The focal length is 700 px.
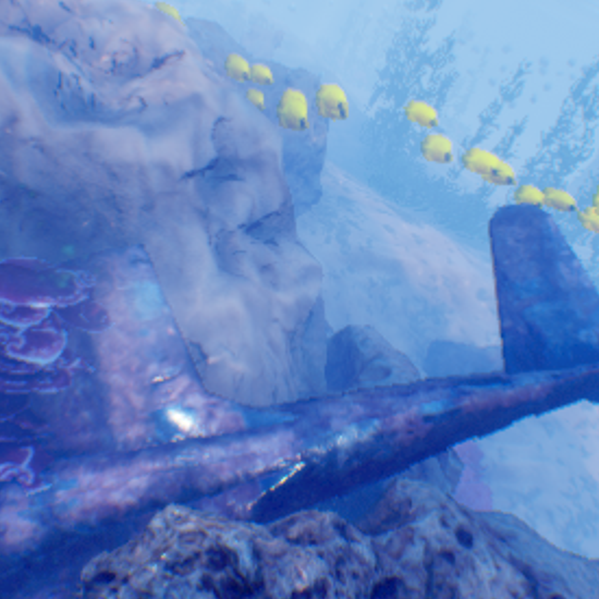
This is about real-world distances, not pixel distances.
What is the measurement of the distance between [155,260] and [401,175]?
18.3 m

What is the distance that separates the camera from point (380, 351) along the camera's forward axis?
10.4m

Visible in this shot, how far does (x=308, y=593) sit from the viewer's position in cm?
508

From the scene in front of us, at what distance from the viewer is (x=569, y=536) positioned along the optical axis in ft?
49.2

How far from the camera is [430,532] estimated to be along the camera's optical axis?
5.83 meters

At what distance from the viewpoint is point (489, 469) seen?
15.3 m

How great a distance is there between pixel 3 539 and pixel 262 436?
93.7 inches

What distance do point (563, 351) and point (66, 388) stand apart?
18.7 ft

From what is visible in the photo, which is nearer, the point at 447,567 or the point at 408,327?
the point at 447,567

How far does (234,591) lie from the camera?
5.04 m

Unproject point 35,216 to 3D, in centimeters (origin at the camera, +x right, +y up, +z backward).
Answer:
(-326, 109, -883)

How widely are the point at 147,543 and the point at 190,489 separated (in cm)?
150

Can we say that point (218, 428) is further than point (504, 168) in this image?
No

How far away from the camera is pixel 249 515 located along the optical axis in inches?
270

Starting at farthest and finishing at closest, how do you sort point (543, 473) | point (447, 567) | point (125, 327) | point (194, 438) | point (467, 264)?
1. point (467, 264)
2. point (543, 473)
3. point (125, 327)
4. point (194, 438)
5. point (447, 567)

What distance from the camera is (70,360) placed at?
7250mm

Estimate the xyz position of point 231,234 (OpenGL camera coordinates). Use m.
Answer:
(-0.91, 0.96, -9.73)

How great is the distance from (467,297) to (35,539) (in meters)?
13.6

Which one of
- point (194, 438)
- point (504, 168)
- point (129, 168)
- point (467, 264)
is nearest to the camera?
point (194, 438)

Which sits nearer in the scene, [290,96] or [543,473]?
[290,96]

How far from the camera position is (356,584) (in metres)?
5.31

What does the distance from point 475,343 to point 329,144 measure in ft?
38.8

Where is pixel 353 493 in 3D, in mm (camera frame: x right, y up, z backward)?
(637, -2092, -8103)
